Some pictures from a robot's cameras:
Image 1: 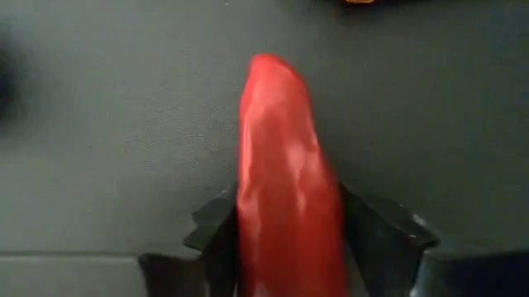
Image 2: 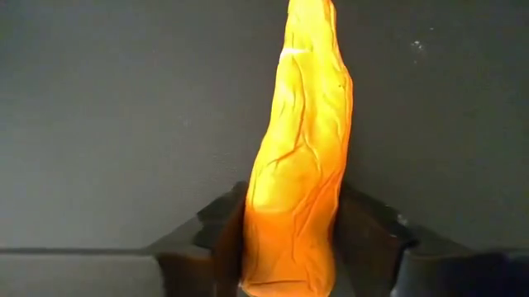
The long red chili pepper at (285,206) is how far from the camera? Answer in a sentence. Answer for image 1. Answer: Relative to the camera, the long red chili pepper at (285,206) sits at a depth of 3.2 inches.
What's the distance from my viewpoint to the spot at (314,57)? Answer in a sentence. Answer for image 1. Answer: The distance between the lens and the spot at (314,57) is 4.3 inches.
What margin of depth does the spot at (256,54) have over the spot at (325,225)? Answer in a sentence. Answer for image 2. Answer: Behind the spot at (325,225), at a greater camera distance, sits the spot at (256,54), by 1.4 inches.
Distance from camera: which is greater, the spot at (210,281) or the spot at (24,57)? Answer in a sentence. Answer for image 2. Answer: Looking at the spot at (210,281) and the spot at (24,57), the one further back is the spot at (24,57).
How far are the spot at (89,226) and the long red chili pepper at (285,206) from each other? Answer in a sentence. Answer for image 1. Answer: The vector from the spot at (89,226) to the long red chili pepper at (285,206) has a length of 3.2 inches.
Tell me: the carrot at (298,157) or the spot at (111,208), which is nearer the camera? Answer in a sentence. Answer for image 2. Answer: In the depth comparison of the carrot at (298,157) and the spot at (111,208), the closer one is the carrot at (298,157).
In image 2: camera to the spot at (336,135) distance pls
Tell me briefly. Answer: The scene depth at the spot at (336,135) is 3.4 inches.
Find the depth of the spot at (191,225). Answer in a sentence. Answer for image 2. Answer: The spot at (191,225) appears at a camera distance of 2.8 inches.
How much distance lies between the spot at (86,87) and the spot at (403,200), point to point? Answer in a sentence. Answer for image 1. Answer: The direct distance between the spot at (86,87) and the spot at (403,200) works out to 5.4 inches.
